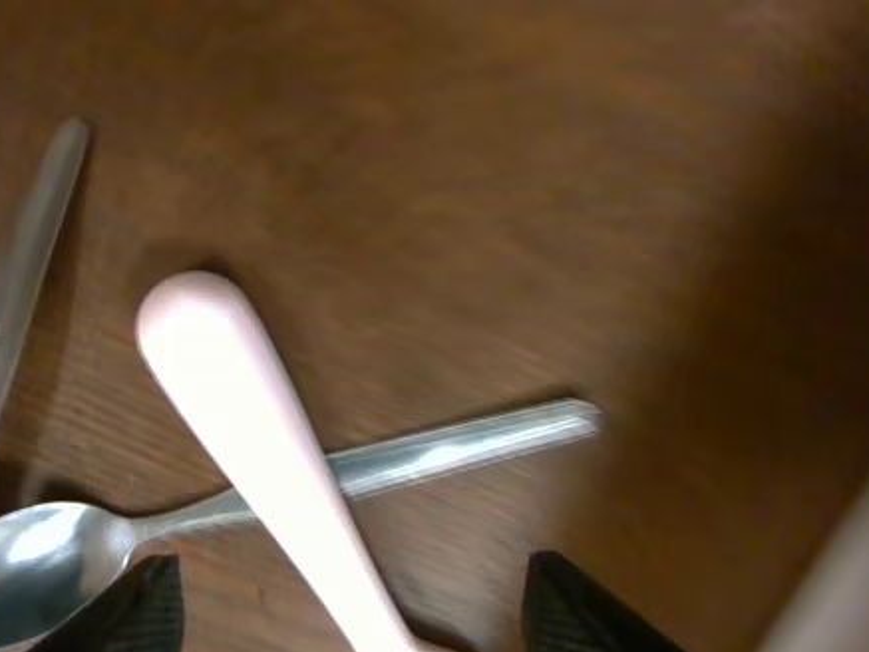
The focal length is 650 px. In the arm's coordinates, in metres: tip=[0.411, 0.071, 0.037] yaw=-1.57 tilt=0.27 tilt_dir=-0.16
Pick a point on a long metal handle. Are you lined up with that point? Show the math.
Long metal handle: pixel (398, 464)
Going straight down, the gripper lands at: (344, 477)
Offset right in the image: about 0.012 m
Offset up in the image: about 0.003 m
Image right, in the arm's axes = (cos(yaw), sin(yaw)) = (cos(-1.57), sin(-1.57)) = (0.001, -1.000)
Image up, in the arm's axes = (-sin(yaw), cos(yaw)) = (1.000, 0.001)
Move = offset right * image right + offset up * image up = 0.012 * (0.001, -1.000) + 0.003 * (1.000, 0.001) = (0.003, -0.012) m
New position = tip + move = (0.411, 0.071) + (0.003, -0.012) = (0.414, 0.059) m
Length of the move = sqrt(0.003^2 + (-0.012)^2) = 0.012 m
Lined up (within 0.02 m)? 0.012 < 0.02, so yes
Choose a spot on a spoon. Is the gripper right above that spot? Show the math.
Spoon: pixel (207, 350)
Going straight down, the gripper lands at: (344, 477)
Offset right in the image: about -0.027 m
Offset up in the image: about 0.028 m
Image right, in the arm's axes = (cos(yaw), sin(yaw)) = (cos(-1.57), sin(-1.57)) = (0.001, -1.000)
Image up, in the arm's axes = (-sin(yaw), cos(yaw)) = (1.000, 0.001)
Move = offset right * image right + offset up * image up = -0.027 * (0.001, -1.000) + 0.028 * (1.000, 0.001) = (0.028, 0.027) m
New position = tip + move = (0.411, 0.071) + (0.028, 0.027) = (0.439, 0.098) m
Length of the move = sqrt(0.028^2 + 0.027^2) = 0.039 m
Lined up (within 0.02 m)? 0.039 >= 0.02, so no
